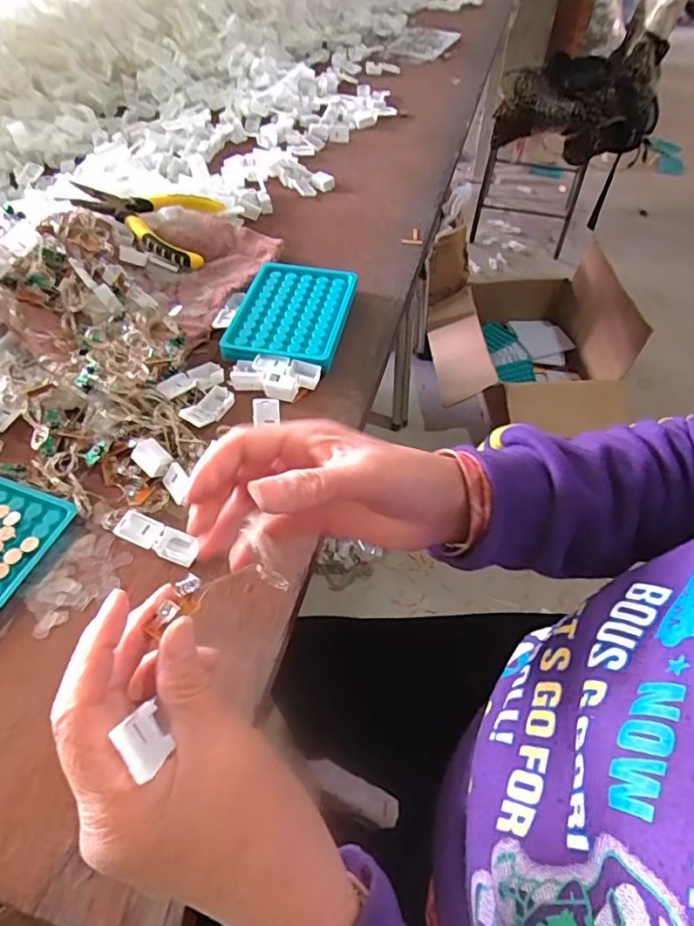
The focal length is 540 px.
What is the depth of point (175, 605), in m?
0.214
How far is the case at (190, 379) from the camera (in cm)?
44.8
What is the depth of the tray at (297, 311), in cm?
50.2
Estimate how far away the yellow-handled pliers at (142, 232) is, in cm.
55.5
